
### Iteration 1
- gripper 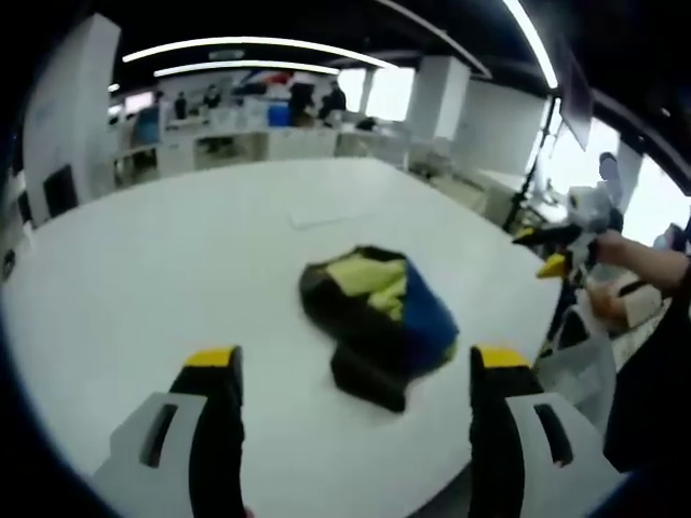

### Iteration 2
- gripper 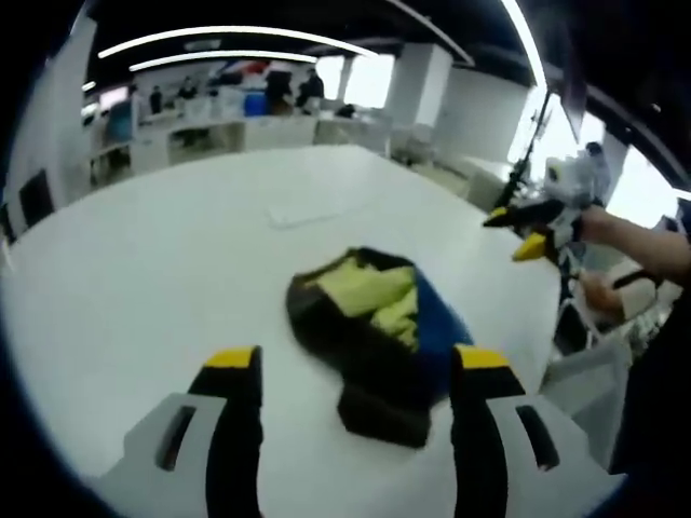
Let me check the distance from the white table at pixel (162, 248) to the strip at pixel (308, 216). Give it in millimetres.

Somewhere around 334 millimetres.

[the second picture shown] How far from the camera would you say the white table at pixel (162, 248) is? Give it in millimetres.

The white table at pixel (162, 248) sits about 331 millimetres away.

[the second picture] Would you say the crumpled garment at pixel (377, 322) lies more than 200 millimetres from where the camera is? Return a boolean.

true

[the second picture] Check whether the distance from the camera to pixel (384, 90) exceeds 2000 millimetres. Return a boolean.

true

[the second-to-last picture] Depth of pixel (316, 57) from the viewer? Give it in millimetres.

Depth: 4172 millimetres.

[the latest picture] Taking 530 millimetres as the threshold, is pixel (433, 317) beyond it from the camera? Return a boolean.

false

